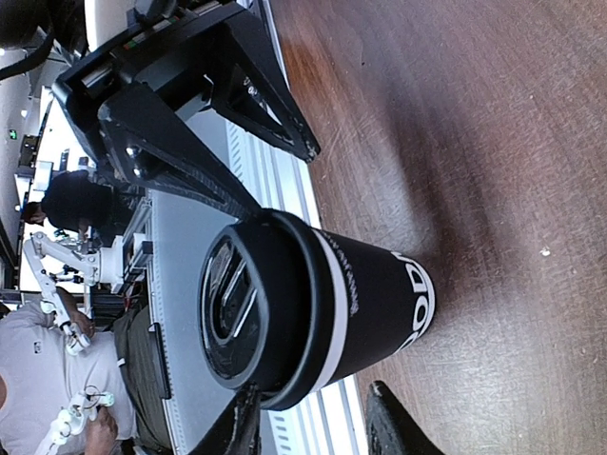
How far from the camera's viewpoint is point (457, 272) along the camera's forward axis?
177 millimetres

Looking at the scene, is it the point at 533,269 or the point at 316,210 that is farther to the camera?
the point at 316,210

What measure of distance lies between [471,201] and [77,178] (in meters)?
3.093

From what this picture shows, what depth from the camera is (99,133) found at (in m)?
0.128

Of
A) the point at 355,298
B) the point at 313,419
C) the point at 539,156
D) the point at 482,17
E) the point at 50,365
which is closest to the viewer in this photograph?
the point at 355,298

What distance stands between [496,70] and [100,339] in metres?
1.088

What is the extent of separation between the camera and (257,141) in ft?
1.158

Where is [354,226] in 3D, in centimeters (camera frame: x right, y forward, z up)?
(3.9, 24.3, 0.1)

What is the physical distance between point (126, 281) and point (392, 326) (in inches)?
35.26

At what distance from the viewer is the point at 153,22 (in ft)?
0.373

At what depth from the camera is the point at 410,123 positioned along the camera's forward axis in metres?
0.210

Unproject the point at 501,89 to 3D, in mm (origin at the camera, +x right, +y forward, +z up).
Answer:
(120, 158, 84)

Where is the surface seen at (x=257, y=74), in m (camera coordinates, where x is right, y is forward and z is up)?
(-0.021, 0.135, 0.069)

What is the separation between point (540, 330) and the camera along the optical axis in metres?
0.134

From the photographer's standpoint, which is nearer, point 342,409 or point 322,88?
point 342,409

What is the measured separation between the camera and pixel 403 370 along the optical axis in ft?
0.646

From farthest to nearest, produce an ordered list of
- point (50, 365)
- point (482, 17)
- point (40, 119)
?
point (40, 119)
point (50, 365)
point (482, 17)

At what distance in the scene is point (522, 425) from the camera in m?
0.130

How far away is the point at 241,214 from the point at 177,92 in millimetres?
79

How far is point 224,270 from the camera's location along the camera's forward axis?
5.19 inches

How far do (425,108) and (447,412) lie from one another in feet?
0.661

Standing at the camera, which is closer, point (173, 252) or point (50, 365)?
point (173, 252)

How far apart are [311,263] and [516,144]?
5.45 inches
